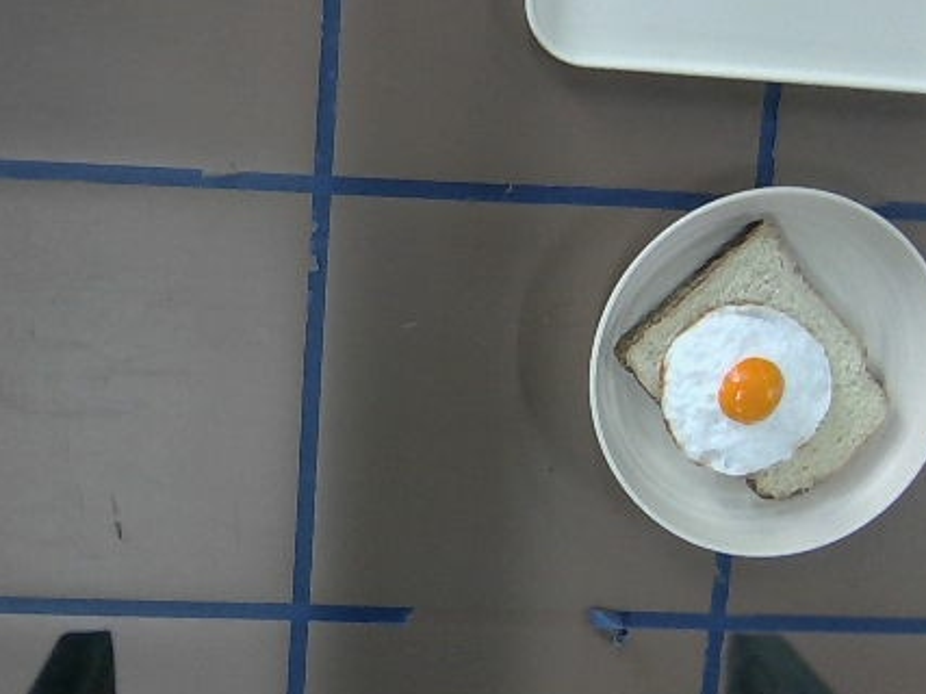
To aim the arm at the bread, jog it 21 cm to the right and 3 cm up.
Counting only the direction the gripper points, the bread is ahead of the jaw tips by 38 cm.
